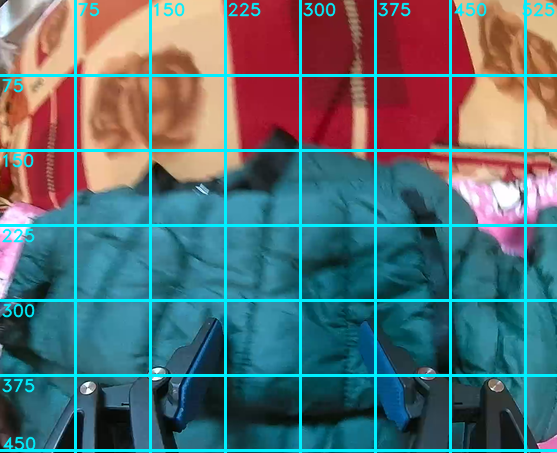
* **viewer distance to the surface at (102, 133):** 27.8 cm
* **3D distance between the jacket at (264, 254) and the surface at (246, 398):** 7.8 cm
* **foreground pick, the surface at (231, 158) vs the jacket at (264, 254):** the jacket at (264, 254)
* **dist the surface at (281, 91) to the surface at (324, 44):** 6.9 cm
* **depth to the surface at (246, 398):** 9.7 cm
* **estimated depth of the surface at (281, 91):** 22.7 cm
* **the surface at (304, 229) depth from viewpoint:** 14.8 cm
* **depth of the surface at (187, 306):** 12.5 cm
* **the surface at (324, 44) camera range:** 20.4 cm
